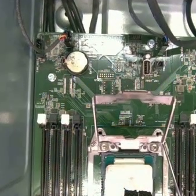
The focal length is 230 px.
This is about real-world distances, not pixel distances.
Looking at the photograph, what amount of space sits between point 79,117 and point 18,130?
5.1 centimetres

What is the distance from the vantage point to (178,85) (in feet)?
0.707

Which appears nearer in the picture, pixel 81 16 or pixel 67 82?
pixel 67 82

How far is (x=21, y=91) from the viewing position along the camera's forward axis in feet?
0.667

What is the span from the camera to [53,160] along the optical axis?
0.216 m

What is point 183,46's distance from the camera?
8.35 inches

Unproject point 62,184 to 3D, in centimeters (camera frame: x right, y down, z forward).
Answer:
(-3.3, 8.1, 21.4)

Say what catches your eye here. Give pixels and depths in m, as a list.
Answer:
- thin retention lever [175,184]: 0.206 m
- cpu [125,175]: 0.204 m

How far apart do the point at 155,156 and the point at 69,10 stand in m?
0.169

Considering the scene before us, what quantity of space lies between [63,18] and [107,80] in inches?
3.27

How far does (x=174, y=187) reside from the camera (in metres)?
0.207

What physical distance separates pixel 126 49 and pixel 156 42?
3.1 cm

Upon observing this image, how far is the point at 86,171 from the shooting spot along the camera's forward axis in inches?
8.45

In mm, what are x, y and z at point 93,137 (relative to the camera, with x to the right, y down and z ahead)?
(-4, 37, 217)

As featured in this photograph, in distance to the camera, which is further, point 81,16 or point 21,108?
point 81,16

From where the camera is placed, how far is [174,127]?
8.37 inches

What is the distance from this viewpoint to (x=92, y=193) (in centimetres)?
21.1
